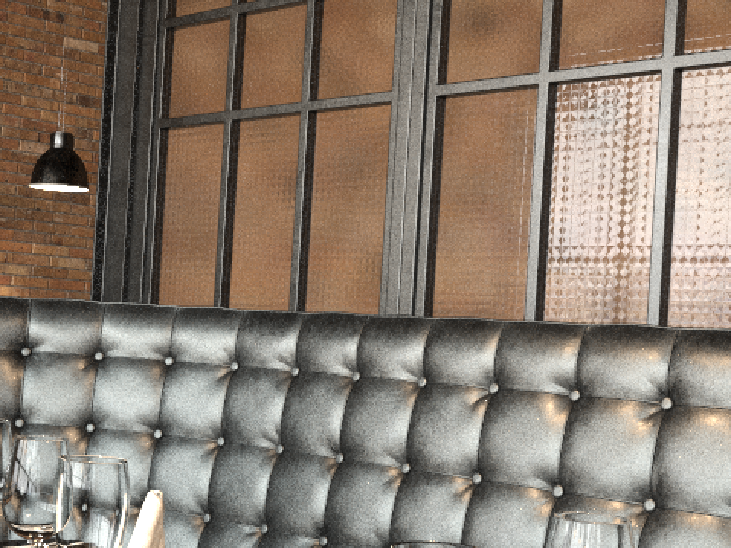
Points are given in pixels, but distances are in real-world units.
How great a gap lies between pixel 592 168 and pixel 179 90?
1488mm

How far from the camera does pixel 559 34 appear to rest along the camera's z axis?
3.12 m

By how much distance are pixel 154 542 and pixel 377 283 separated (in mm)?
1430

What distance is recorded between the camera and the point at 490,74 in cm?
324

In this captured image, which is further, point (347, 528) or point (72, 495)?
point (347, 528)

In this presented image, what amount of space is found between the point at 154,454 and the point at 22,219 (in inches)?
228

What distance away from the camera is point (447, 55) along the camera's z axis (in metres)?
3.33

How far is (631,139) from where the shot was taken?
9.74ft

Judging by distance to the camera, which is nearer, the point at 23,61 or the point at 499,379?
the point at 499,379

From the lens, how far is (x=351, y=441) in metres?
2.77

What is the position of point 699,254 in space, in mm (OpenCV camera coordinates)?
(677, -39, 2838)

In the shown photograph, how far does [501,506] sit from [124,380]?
1.06 meters

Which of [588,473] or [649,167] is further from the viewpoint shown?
[649,167]

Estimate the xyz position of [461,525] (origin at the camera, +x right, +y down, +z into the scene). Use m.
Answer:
(0.18, 0.47, 2.54)

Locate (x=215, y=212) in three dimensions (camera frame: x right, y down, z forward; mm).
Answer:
(-430, -176, 3880)

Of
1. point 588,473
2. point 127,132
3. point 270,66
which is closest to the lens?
point 588,473

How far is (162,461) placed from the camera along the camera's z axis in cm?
307

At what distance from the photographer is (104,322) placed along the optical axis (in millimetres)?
3203

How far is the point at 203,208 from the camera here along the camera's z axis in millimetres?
3918

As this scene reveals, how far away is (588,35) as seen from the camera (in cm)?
306

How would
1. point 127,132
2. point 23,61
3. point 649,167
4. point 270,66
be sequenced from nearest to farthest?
point 649,167 < point 270,66 < point 127,132 < point 23,61

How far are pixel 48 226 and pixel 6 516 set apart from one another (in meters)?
7.20

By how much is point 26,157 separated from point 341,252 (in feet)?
18.1
